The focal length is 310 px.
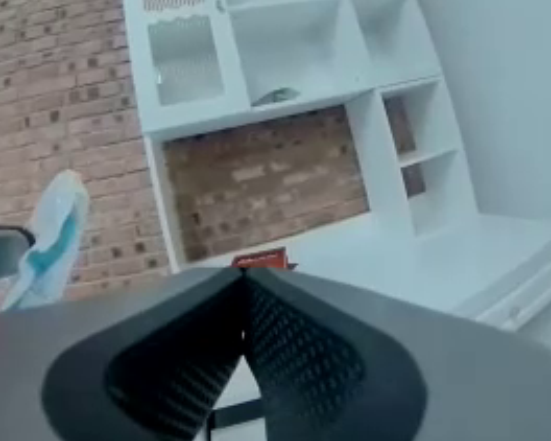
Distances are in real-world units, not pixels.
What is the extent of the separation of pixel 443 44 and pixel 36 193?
175.8 centimetres

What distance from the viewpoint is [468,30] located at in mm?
1005

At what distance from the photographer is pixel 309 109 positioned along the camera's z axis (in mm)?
1050

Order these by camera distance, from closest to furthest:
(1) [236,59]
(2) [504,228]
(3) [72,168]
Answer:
(1) [236,59] → (2) [504,228] → (3) [72,168]

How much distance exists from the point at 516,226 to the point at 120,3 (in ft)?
5.122

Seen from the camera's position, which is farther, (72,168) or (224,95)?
(72,168)

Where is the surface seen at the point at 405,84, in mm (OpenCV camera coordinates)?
(428, -407, 909)

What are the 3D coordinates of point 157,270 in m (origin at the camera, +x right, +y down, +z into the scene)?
(-0.408, 0.190, 1.110)

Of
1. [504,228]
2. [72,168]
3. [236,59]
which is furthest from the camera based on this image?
[72,168]

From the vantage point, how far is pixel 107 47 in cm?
94.0

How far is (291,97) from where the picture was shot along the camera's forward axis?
90.2cm

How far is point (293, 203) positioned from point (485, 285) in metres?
0.694

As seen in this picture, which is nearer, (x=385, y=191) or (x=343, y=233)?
(x=385, y=191)

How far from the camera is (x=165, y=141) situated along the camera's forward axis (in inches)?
40.97

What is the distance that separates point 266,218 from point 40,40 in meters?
1.108

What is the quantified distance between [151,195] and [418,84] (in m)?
0.984

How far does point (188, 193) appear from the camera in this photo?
1091 millimetres

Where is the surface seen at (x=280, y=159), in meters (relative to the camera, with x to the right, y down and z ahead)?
(0.021, -0.218, 1.150)

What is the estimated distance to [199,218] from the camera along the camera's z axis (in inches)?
43.83

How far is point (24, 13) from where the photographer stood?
831mm

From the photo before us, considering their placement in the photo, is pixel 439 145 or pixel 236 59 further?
pixel 439 145

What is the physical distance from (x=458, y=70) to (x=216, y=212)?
3.775 feet

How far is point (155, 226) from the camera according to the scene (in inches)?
42.69
